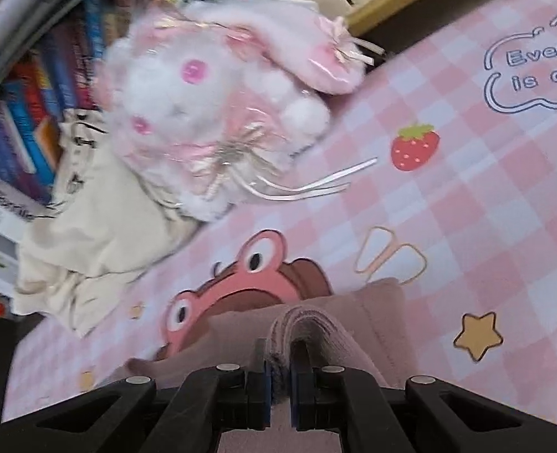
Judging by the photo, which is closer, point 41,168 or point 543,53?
point 543,53

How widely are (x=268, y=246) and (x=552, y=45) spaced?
10.64 inches

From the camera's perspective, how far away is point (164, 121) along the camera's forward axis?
29.9 cm

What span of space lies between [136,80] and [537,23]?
313 millimetres

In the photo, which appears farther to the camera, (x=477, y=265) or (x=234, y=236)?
(x=234, y=236)

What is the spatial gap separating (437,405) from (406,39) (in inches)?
13.68

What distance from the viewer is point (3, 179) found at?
49.8cm

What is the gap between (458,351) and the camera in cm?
18.9

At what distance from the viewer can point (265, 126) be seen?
1.043ft

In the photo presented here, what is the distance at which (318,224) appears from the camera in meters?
0.299

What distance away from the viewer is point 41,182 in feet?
1.648

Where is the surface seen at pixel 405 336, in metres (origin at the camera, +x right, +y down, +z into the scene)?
(0.069, 0.059, 0.210)

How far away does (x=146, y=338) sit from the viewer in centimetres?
37.0

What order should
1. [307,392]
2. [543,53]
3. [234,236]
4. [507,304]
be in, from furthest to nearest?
[234,236] → [543,53] → [507,304] → [307,392]

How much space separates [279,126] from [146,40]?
4.86 inches

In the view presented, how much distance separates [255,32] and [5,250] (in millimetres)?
528

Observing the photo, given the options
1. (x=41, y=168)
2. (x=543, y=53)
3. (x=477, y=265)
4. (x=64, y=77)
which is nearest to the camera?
(x=477, y=265)

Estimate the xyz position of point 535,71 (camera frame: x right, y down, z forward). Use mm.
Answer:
(177, -110, 232)

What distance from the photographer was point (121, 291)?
0.434 m

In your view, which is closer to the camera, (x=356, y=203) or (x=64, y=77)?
(x=356, y=203)

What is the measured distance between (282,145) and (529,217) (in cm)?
19.6

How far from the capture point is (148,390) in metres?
0.081

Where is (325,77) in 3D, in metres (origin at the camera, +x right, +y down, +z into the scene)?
(0.036, -0.114, 0.302)
